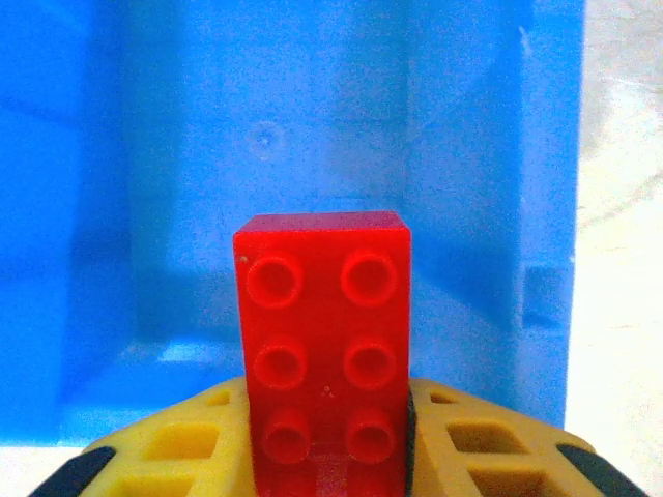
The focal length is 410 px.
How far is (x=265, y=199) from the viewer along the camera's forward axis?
0.599 ft

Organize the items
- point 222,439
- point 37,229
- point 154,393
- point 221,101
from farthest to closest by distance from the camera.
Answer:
point 221,101, point 154,393, point 37,229, point 222,439

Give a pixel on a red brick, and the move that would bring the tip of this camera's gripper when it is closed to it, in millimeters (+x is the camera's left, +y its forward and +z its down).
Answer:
(323, 332), offset (2, -19, -20)

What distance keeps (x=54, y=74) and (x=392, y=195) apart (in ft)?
0.44

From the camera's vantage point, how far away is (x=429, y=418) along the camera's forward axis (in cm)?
7.0

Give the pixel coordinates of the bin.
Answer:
[550,155]

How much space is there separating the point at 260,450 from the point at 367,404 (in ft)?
0.07

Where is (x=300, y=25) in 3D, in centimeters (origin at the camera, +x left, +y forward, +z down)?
(1.1, 17.6, -9.8)

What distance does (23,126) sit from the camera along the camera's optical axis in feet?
0.40

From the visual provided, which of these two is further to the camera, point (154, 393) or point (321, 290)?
point (154, 393)

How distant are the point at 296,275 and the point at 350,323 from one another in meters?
0.01

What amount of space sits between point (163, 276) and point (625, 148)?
21.5 cm

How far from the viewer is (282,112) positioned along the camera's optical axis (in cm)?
17.9

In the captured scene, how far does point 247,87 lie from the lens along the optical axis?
179 mm

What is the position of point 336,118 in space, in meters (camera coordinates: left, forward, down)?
(-0.004, 0.179, -0.058)

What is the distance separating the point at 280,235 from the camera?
70 mm

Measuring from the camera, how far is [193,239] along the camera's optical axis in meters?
0.19

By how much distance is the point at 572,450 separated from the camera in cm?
6.0

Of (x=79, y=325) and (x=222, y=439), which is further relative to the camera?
(x=79, y=325)
